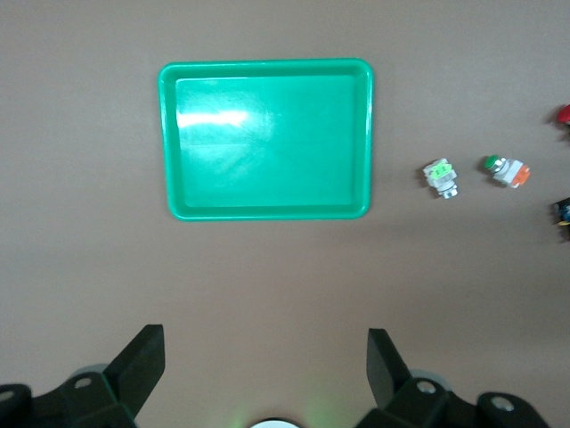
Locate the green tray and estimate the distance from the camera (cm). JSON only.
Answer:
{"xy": [267, 212], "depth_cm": 58.8}

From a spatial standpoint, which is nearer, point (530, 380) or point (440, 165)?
point (440, 165)

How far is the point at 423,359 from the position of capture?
2.179 feet

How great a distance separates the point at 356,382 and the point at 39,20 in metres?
0.835

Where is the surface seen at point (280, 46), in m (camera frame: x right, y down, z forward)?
(-0.011, -0.271, 0.544)

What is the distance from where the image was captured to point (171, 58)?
54.9 cm

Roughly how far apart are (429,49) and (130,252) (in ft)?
2.006

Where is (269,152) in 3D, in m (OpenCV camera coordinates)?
(-0.031, -0.110, 0.580)

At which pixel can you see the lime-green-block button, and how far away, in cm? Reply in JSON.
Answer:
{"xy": [438, 174], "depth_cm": 56.1}

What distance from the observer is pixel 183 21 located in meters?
0.537

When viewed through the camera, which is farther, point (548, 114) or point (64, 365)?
point (64, 365)

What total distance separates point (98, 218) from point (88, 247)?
0.060m

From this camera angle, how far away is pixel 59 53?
21.58 inches

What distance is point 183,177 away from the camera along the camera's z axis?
59.1cm

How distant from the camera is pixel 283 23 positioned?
53.7 centimetres

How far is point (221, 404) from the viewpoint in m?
0.690

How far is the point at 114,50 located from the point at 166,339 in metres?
0.514

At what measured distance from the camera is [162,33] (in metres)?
0.541
